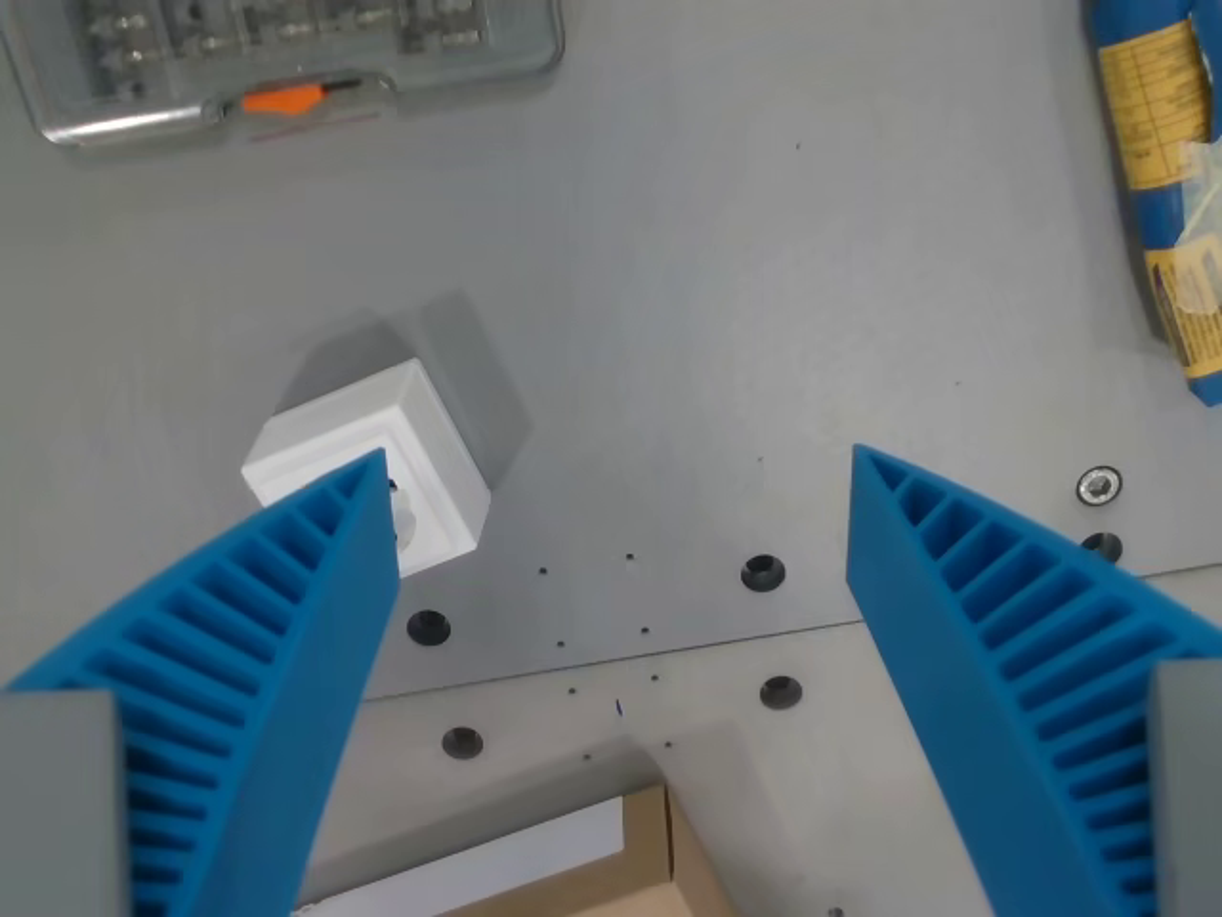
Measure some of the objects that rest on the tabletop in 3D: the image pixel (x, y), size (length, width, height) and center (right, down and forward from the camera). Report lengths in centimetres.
1. white box: [440, 497], [6.5, 6.2, 5.1], [-8.6, 0.5, 42.0] cm

